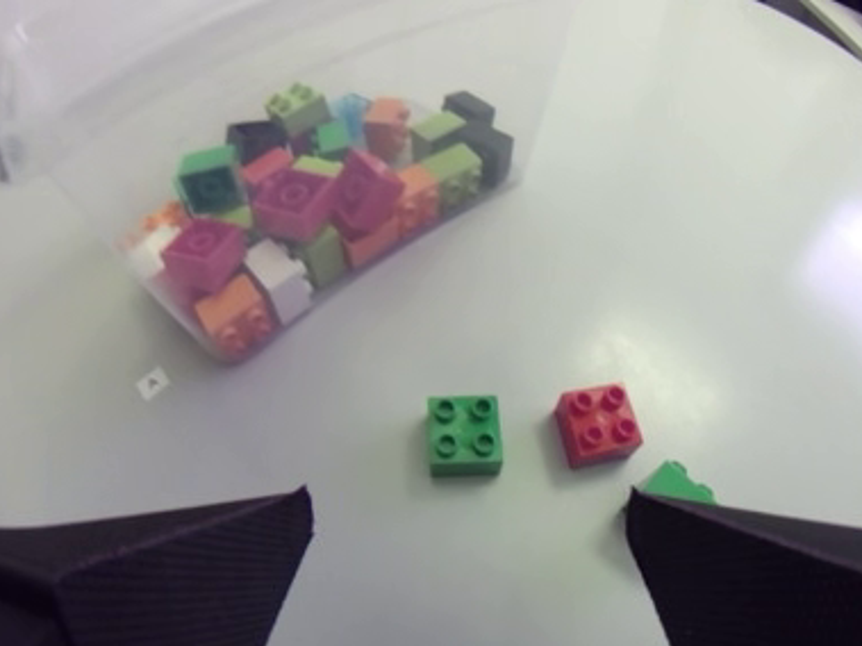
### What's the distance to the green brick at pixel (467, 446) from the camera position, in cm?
21.9 centimeters

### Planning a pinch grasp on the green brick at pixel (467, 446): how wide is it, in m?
0.030 meters

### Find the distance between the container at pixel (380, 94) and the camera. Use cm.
18.6 centimeters

